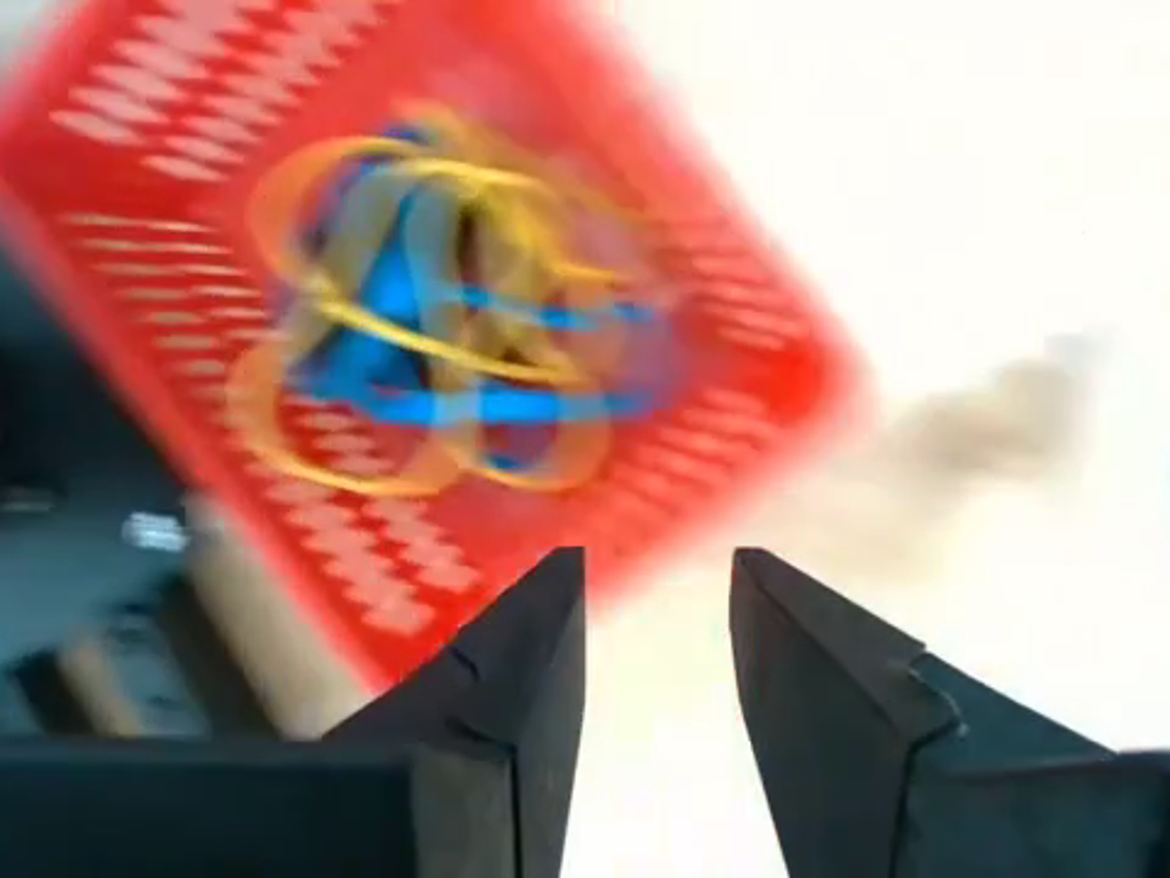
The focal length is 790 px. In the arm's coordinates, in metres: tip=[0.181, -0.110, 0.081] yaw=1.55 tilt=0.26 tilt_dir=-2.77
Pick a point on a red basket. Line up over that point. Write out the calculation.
Red basket: at (176, 89)
Going straight down, the gripper lands at: (660, 482)
Gap right in the image ≈ -0.110 m
Gap up in the image ≈ 0.093 m
Image right, in the arm's axes = (cos(yaw), sin(yaw)) = (cos(1.55), sin(1.55)) = (0.021, 1.000)
Image up, in the arm's axes = (-sin(yaw), cos(yaw)) = (-1.000, 0.021)
Move = gap right × image right + gap up × image up = -0.110 × (0.021, 1.000) + 0.093 × (-1.000, 0.021) = (-0.095, -0.108) m
Target = tip + move = (0.181, -0.110) + (-0.095, -0.108) = (0.086, -0.218) m
Distance to move = √((-0.095)² + (-0.108)²) = 0.144 m
Lined up to begin with (within 0.02 m)? 0.144 ≥ 0.02, so no
